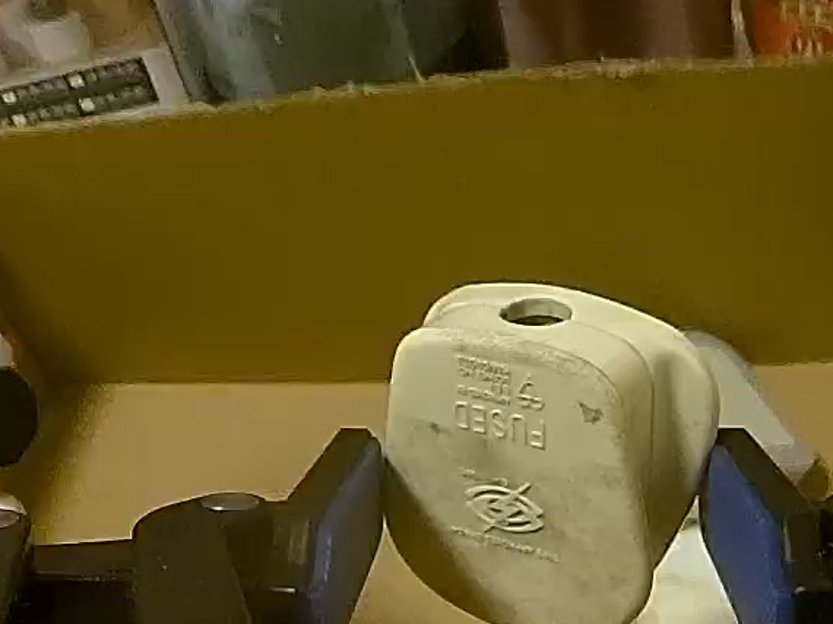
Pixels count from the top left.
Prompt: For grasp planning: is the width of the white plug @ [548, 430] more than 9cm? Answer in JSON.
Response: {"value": false}

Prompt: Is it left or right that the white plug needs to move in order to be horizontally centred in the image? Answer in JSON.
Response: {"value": "left"}

